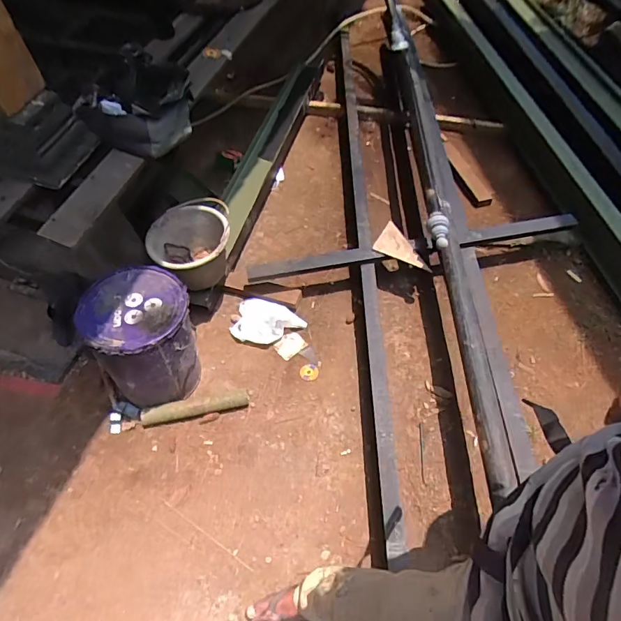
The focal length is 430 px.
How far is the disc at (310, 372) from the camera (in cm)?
148.7
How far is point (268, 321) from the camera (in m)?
1.52
